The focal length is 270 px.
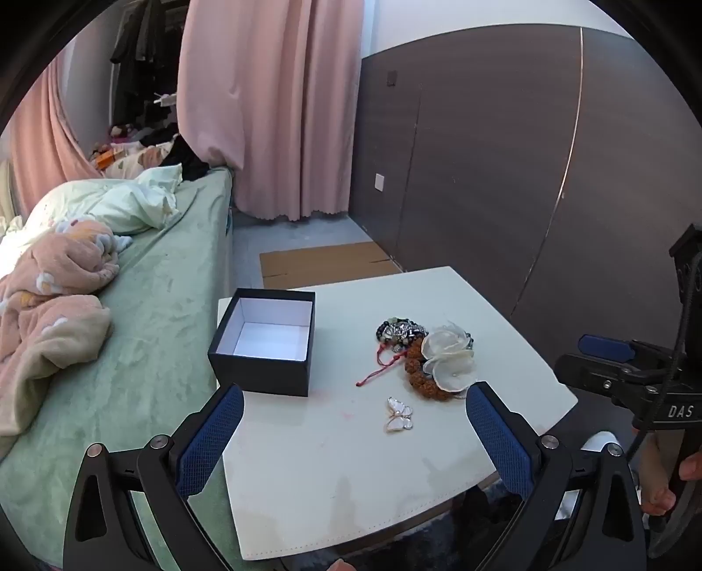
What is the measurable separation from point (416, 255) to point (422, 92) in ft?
2.538

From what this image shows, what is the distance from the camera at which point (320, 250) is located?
4.802 feet

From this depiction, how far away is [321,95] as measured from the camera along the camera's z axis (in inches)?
47.96

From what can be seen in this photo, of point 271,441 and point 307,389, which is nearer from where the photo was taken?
point 271,441

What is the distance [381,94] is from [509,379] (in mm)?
1509

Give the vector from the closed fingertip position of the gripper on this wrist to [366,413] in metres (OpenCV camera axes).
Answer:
(0.014, 0.080, 0.141)

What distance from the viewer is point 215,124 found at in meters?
1.068

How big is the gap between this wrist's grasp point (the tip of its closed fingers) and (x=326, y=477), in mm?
149

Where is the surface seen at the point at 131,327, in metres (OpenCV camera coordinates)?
(-0.348, 0.034, 0.319)

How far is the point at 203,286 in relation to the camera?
0.432 metres

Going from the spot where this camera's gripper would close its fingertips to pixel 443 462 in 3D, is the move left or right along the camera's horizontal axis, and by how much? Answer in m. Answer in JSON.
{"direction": "right", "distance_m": 0.091}

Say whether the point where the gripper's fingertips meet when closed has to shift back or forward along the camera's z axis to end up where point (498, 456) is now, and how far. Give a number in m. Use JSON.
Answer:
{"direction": "back", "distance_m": 0.059}

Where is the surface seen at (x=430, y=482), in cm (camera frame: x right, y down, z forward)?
(7.3, 16.8, 21.0)

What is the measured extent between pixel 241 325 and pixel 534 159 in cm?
81.8

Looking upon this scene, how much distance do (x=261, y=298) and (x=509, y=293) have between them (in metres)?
0.746

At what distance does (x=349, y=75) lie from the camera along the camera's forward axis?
46.60 inches

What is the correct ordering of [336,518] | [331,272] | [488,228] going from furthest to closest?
[331,272]
[488,228]
[336,518]

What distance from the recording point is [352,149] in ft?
5.140

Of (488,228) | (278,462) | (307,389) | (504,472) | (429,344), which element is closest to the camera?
(504,472)

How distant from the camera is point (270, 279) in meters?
1.220

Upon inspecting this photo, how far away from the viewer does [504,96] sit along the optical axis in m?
0.549

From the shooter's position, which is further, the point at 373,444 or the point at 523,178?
the point at 523,178

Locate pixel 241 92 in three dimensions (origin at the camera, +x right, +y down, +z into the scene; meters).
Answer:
(-0.627, -1.198, 1.072)

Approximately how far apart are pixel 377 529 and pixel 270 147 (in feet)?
5.556

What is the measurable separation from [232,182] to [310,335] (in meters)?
1.488

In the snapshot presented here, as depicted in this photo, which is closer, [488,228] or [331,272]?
[488,228]

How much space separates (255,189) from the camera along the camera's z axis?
4.881ft
